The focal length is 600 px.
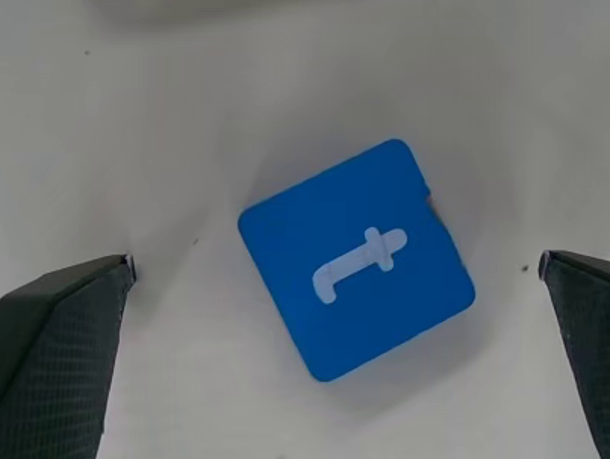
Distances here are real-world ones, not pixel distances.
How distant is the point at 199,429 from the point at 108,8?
0.244 feet

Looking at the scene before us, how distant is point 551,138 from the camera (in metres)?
0.11

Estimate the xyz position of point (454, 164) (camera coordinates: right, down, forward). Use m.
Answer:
(0.028, -0.012, 0.112)

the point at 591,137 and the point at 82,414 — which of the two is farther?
the point at 591,137

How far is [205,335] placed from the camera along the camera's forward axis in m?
0.11

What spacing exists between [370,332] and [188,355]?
3.3 cm

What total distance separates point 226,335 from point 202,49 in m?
0.05

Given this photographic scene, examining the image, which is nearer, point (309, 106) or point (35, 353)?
point (35, 353)

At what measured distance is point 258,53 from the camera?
107 mm

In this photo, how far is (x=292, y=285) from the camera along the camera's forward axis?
97 millimetres

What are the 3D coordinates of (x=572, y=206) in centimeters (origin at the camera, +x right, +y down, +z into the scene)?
(5.2, -0.4, 11.5)

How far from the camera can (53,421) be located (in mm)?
71

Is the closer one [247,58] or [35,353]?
[35,353]

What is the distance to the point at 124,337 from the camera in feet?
0.35

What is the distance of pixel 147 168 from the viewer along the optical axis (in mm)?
107

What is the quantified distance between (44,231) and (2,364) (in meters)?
0.05

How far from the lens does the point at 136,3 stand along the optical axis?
0.337 feet

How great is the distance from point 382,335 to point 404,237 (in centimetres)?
1.6

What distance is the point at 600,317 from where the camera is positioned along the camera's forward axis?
0.274 feet

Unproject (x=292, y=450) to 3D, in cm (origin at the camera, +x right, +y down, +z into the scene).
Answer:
(-0.2, 3.9, 10.6)

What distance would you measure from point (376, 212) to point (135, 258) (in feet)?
0.14
